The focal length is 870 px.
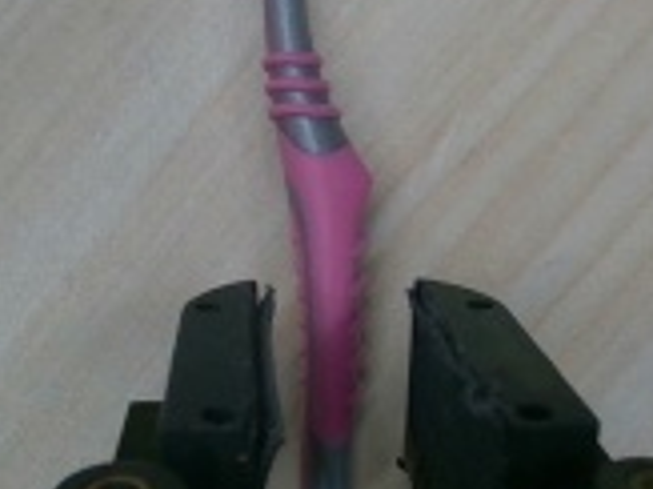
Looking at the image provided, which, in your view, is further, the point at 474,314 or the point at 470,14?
the point at 470,14

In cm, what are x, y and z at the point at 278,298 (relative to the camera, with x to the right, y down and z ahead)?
(-0.7, 0.8, 12.1)

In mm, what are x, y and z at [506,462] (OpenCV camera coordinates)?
(15, 18, 71)

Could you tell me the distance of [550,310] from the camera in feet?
0.40

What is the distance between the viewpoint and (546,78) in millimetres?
123

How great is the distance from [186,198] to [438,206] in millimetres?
35

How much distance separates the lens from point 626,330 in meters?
0.12

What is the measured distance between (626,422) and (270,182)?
0.193ft

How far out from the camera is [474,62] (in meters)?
0.12

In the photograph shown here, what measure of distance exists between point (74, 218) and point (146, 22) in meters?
0.03

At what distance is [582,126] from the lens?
12.2cm

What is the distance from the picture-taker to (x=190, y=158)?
0.12 meters

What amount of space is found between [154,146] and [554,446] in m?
0.07

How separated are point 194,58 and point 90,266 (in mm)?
33

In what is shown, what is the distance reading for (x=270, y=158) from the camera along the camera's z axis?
0.402 feet

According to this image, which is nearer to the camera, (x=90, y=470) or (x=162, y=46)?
(x=90, y=470)

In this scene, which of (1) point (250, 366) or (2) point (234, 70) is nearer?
(1) point (250, 366)

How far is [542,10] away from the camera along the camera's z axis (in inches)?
4.86

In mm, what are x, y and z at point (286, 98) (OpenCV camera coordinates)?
(-6, -19, 117)

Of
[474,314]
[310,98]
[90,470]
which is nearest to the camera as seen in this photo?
[90,470]

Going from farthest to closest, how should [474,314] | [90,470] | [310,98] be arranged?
[310,98]
[474,314]
[90,470]

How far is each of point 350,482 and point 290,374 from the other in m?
0.02

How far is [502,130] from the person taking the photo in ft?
0.40
